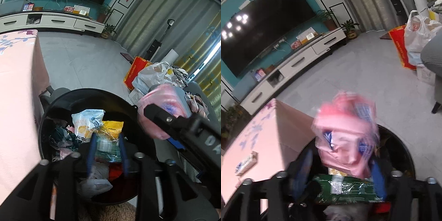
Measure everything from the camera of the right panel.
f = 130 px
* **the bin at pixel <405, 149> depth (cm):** 14
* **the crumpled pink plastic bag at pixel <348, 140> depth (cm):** 10
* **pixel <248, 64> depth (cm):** 156
